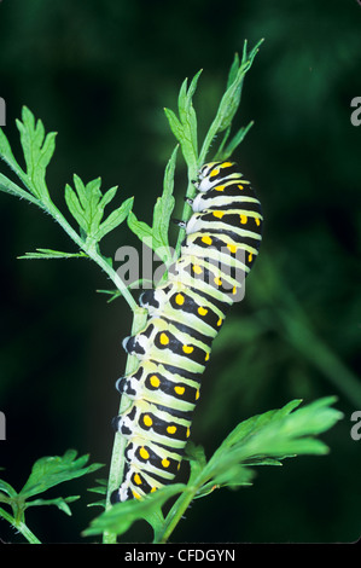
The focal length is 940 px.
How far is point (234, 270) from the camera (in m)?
0.142
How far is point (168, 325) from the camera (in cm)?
13.8
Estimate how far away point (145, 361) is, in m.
0.136
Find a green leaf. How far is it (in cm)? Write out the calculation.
Location: (159, 216)
Endpoints: (152, 249), (176, 146)
Apparent span = sqrt((176 - 152)**2 + (249 - 146)**2) = 106 px
Real span ~ 1.3 cm
Distance = focal length * real span / apparent span = 940 * 1.3 / 106 = 11.5 cm
